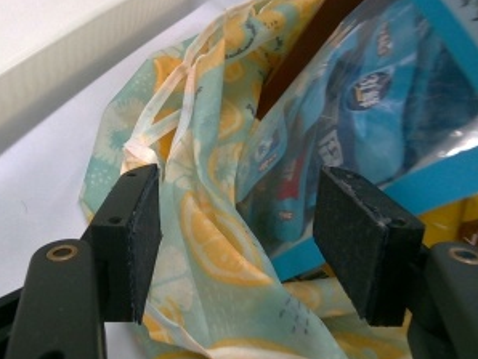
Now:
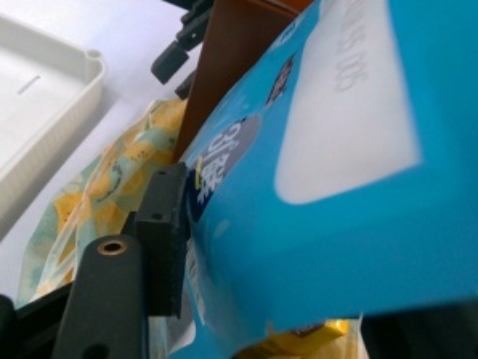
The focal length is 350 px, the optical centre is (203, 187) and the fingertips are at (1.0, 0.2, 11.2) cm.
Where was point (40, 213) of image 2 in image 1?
[131, 72]
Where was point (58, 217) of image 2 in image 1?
[157, 75]
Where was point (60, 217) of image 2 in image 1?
[160, 75]
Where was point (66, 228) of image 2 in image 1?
[167, 88]
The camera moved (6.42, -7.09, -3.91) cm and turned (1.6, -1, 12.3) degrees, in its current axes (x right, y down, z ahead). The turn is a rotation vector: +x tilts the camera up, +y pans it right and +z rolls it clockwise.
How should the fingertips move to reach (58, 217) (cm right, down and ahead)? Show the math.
Same point in image 1: (157, 75)
Lens distortion: small
With the camera's turn undone = (157, 75) rotated by (-1.6, 1, -12.3) degrees = (142, 97)
Shift in y = 97 - 217 = -120 px
Pixels from centre = 97 - 187 = -90 px
Depth = (focal length × move down - pixels from centre × move ahead) / shift = (350 × (-7.09) - (-90) × (-3.91)) / (-120) = (-2481.5 - 351.9) / (-120) = -2833.4 / (-120) = 23.6 cm
Right of the camera = (x - centre x) × depth / focal length = (58 - 203) × 23.6 / 350 = -9.8 cm
Down from the camera = (y - centre y) × depth / focal length = (217 - 187) × 23.6 / 350 = 2.0 cm
From the fingertips = (right, down, depth) - fingertips = (-9.8, 2.0, 23.6) - (1.0, 0.2, 11.2) = (-10.8, 1.8, 12.4) cm
Would the fingertips close on that exact spot? no
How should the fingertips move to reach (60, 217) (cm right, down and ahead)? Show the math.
Same point in image 1: (160, 75)
Lens distortion: small
With the camera's turn undone = (160, 75) rotated by (-1.6, 1, -12.3) degrees = (145, 97)
Shift in y = 97 - 217 = -120 px
Pixels from centre = 97 - 187 = -90 px
Depth = (focal length × move down - pixels from centre × move ahead) / shift = (350 × (-7.09) - (-90) × (-3.91)) / (-120) = (-2481.5 - 351.9) / (-120) = -2833.4 / (-120) = 23.6 cm
Right of the camera ≈ -9.8 cm
Down from the camera ≈ 2.0 cm
From the fingertips = (right, down, depth) - fingertips = (-9.8, 2.0, 23.6) - (1.0, 0.2, 11.2) = (-10.8, 1.8, 12.4) cm
Would the fingertips close on that exact spot? no
